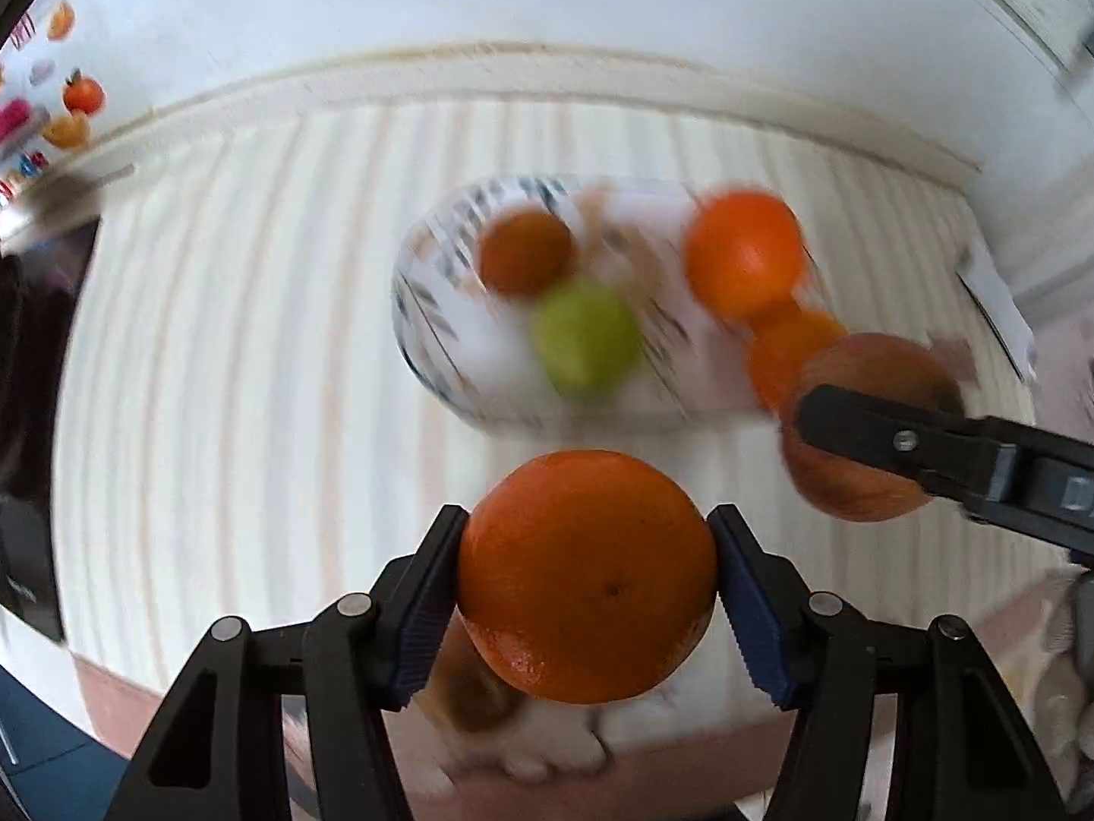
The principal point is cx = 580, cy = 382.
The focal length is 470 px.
**Question:** Relative to the camera, what is the 3D location of the green apple? Give three values in centimetres along the axes x right, y down, z forward.
**Answer:** (0.1, -2.6, 23.6)

